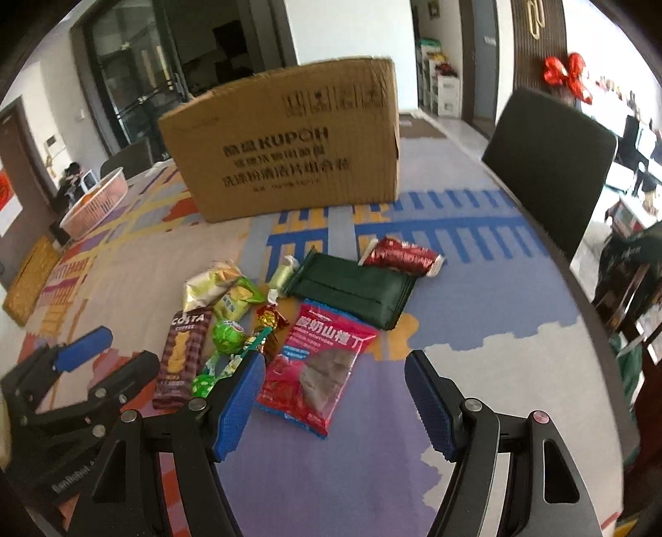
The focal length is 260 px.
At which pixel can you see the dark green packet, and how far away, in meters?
(356, 289), 0.182 meters

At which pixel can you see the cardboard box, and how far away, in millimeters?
(290, 153), 212 millimeters

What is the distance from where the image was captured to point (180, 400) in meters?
0.142

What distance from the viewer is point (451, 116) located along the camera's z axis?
8.616 ft

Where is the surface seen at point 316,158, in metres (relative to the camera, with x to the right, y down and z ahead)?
(-0.017, -0.117, 0.216)

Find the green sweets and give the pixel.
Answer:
[229, 336]

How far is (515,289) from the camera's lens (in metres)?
0.172

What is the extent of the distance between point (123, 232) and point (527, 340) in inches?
23.04

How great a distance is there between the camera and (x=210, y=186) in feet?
0.789

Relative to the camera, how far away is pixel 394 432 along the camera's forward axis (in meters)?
0.127

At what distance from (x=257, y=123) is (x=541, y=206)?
644mm

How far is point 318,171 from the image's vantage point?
22.8cm

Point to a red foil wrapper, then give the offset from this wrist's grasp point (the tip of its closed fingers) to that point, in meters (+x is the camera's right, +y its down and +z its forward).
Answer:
[404,254], offset (0.051, -0.059, 0.058)

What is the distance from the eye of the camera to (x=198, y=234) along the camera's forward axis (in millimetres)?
280

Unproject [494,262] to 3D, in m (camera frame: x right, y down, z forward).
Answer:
(0.139, -0.019, 0.191)

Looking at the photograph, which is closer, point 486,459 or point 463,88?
point 486,459

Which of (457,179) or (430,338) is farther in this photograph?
(457,179)

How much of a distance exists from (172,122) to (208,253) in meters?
0.149

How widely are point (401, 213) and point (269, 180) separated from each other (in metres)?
0.139

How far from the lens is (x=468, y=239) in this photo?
8.35 inches

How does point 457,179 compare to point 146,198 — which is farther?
point 146,198
